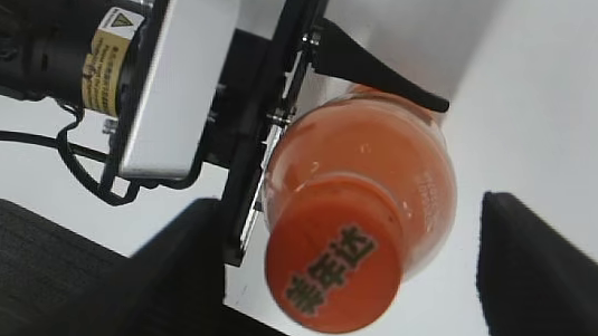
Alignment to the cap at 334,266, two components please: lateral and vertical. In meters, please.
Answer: 0.004 to the left / 0.000 down
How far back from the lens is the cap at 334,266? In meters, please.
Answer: 0.113
